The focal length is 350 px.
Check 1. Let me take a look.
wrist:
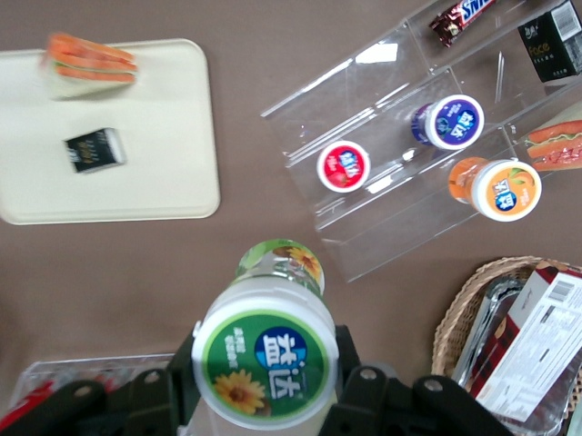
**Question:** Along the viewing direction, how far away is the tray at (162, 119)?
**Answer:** Maybe 21.2 inches.

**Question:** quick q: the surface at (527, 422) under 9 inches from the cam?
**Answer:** No

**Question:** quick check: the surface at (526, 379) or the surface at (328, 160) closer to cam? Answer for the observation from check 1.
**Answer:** The surface at (328, 160).

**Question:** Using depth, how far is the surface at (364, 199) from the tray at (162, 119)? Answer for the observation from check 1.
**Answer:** Straight line: 13.2 inches.

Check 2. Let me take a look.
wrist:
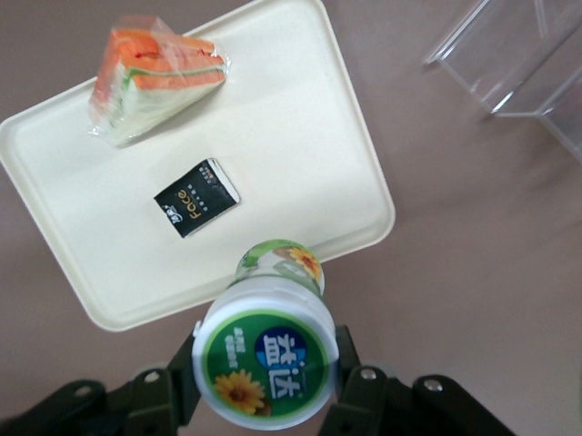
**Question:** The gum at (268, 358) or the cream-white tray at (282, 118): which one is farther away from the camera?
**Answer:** It's the cream-white tray.

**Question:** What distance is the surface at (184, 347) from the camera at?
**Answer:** Close to 5.0 inches.

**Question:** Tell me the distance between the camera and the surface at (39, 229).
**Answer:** Estimated at 16.1 inches.

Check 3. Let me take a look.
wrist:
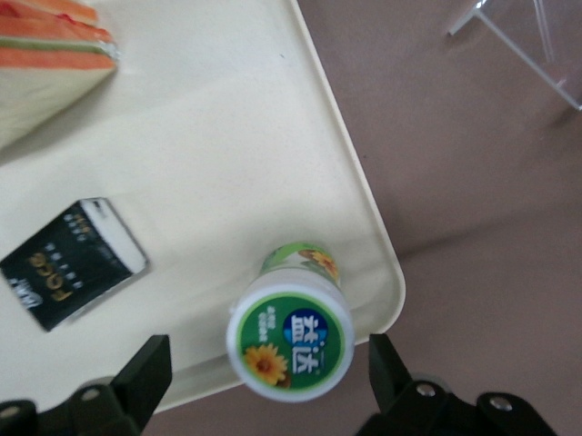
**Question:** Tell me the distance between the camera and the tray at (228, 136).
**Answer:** Looks like 8.6 inches.

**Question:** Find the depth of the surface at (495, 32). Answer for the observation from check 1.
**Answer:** The depth is 19.1 inches.

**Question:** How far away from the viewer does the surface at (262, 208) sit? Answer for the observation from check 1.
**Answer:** It's 22.1 inches away.

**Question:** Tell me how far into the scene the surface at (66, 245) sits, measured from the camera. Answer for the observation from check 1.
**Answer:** Maybe 23.5 inches.

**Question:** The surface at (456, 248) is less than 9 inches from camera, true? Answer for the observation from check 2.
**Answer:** No

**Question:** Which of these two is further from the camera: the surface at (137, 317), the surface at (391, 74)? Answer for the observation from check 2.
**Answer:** It would be the surface at (137, 317).

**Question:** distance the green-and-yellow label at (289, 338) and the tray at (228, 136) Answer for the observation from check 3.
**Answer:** approx 5.1 inches

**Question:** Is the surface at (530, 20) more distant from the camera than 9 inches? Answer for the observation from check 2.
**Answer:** Yes

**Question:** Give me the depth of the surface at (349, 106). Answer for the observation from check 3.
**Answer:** Looks like 8.3 inches.

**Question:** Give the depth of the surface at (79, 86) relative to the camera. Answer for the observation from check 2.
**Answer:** Estimated at 14.3 inches.

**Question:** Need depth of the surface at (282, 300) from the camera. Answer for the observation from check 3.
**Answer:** The camera is 5.7 inches from the surface at (282, 300).

